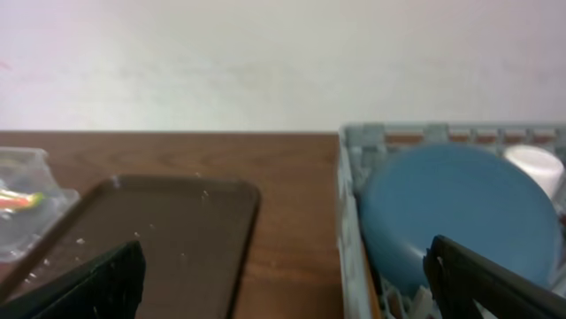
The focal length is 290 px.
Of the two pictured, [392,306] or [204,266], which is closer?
[392,306]

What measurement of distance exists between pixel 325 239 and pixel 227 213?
0.508ft

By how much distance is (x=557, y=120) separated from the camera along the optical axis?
1.769 feet

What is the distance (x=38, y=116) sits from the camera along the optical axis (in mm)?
691

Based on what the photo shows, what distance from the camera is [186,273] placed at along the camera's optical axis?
36.7cm

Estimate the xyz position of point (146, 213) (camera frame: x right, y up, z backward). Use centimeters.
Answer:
(-21.5, -8.8, -45.9)

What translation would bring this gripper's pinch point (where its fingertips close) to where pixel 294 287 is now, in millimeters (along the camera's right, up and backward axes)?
(18, -121, -251)

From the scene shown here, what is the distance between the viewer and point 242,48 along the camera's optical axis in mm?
536

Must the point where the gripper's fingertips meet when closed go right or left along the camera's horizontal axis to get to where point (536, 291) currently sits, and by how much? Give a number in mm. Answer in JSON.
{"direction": "right", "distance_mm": 55}

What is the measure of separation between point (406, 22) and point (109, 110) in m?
0.642

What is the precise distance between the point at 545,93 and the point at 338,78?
1.221 feet

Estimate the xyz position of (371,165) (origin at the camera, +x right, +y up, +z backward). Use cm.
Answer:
(15.4, -1.2, -48.5)

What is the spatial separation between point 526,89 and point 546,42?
7.9cm

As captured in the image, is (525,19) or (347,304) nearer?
(347,304)

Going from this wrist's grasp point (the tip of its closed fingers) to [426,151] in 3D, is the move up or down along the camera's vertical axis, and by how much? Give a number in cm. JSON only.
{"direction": "up", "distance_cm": 4.3}

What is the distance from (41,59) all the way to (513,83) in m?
0.935

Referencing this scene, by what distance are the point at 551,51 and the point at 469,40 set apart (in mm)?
135

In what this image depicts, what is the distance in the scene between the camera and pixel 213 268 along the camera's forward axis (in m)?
0.371

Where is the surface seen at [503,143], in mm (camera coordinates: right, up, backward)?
(339, 22, -432)

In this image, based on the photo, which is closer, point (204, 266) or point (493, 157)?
point (493, 157)

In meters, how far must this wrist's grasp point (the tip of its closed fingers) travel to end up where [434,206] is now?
0.248

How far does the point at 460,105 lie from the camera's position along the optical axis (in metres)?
0.548

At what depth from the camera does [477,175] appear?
11.68 inches

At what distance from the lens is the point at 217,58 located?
0.555 meters

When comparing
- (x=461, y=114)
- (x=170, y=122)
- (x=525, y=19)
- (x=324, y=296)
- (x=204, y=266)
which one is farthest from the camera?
(x=170, y=122)

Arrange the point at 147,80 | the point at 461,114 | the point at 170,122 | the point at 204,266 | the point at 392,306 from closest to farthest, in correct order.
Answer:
1. the point at 392,306
2. the point at 204,266
3. the point at 461,114
4. the point at 147,80
5. the point at 170,122

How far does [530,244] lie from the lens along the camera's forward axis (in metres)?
0.252
